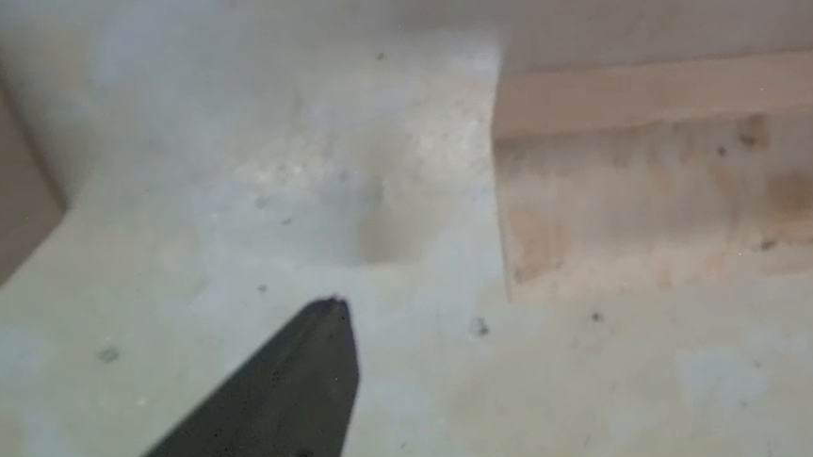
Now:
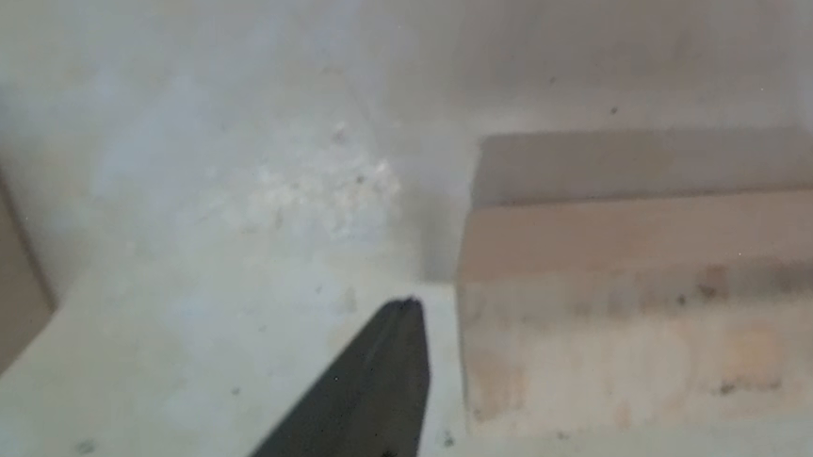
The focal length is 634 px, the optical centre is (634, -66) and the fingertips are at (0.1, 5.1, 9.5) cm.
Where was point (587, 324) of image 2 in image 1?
[626, 178]
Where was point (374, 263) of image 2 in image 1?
[400, 147]
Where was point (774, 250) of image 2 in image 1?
out of view
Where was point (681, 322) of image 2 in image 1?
[721, 174]
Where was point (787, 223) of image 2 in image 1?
out of view
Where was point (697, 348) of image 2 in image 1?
[737, 201]
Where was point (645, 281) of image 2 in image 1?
[685, 131]
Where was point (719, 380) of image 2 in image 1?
[759, 234]
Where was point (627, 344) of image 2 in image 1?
[667, 198]
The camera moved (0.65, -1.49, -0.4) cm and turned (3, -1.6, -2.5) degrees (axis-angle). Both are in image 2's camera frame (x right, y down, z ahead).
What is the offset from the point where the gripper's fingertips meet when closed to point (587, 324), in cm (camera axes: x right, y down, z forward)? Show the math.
In image 1: (626, 178)
Lens distortion: small, but non-square pixels can throw off triangulation
Depth ≈ 8.5 cm
Right of the camera ≈ -0.6 cm
Down from the camera ≈ 4.9 cm
From the fingertips = (right, down, depth) − fingertips = (-0.6, 4.9, 8.5) − (0.1, 5.1, 9.5) = (-0.7, -0.2, -1.0) cm
Between the fingers? yes
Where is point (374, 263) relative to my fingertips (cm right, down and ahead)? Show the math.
In image 1: (400, 147)
Lens distortion: small, but non-square pixels can throw off triangulation
Depth ≈ 10.1 cm
Right of the camera ≈ -4.1 cm
Down from the camera ≈ 4.9 cm
From the fingertips = (right, down, depth) − fingertips = (-4.1, 4.9, 10.1) − (0.1, 5.1, 9.5) = (-4.2, -0.2, 0.6) cm
Between the fingers? maybe
